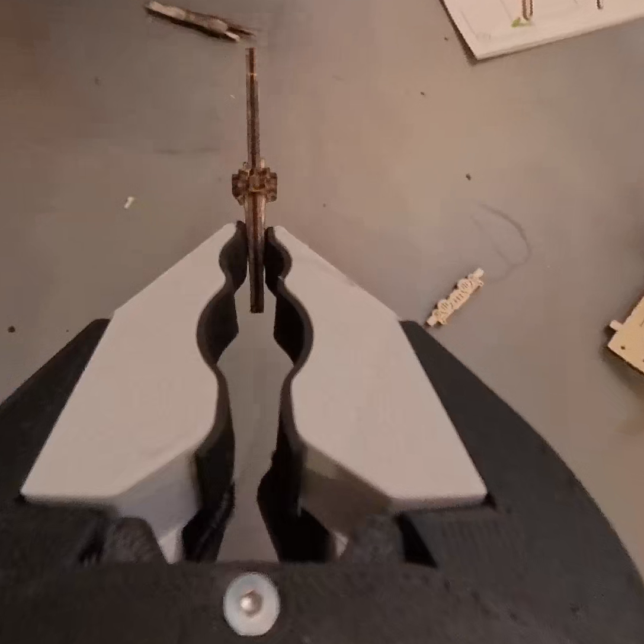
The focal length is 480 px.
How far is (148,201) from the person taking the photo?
0.20m

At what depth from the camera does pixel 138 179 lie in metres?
0.20

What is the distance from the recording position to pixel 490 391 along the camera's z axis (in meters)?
0.09

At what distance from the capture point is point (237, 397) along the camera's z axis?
7.46 inches

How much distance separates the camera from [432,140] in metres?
0.22

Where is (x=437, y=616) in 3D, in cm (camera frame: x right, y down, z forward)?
(1.1, 2.9, 5.4)

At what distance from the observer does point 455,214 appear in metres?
0.21

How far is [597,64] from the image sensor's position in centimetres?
23.5

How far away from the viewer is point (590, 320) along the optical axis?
21.1 centimetres

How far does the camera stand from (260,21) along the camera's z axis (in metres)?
0.22

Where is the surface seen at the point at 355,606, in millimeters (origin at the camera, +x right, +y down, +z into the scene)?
(3, 29, 54)
